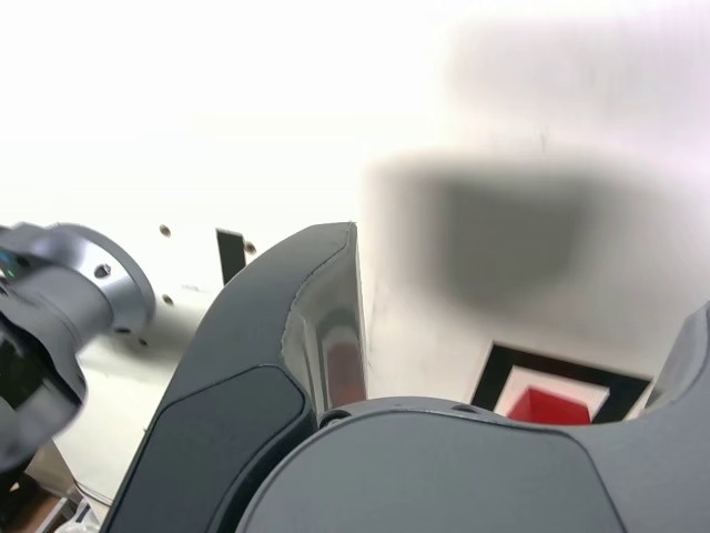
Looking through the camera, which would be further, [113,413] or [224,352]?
[113,413]

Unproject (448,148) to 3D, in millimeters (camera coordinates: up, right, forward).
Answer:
(60, 49, 218)

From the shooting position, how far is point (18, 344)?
0.880 feet

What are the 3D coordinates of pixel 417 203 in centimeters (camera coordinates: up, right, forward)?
(3.5, 3.6, 23.9)

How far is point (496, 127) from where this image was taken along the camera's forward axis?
0.207 m

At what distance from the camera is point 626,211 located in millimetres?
213

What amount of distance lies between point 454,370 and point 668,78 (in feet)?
0.667

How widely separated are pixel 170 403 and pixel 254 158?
201mm

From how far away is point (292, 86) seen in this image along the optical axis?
222mm

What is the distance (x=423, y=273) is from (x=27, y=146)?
27.9 centimetres

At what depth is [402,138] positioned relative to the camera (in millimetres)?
222

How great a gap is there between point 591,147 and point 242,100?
0.178m

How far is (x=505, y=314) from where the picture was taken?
265mm

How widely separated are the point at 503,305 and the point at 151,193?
237 mm

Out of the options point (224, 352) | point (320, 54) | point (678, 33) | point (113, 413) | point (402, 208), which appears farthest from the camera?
point (113, 413)

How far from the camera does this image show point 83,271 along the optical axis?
313 millimetres

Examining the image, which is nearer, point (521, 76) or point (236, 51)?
point (521, 76)

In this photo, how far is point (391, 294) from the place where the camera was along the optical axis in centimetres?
28.0

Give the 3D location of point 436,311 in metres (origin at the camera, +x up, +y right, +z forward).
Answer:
(-0.028, 0.054, 0.278)

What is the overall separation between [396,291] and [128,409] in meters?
0.349

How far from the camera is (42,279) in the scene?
0.301 metres

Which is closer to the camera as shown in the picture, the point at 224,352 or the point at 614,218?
the point at 224,352

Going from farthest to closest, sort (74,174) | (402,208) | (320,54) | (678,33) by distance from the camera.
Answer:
1. (74,174)
2. (402,208)
3. (320,54)
4. (678,33)
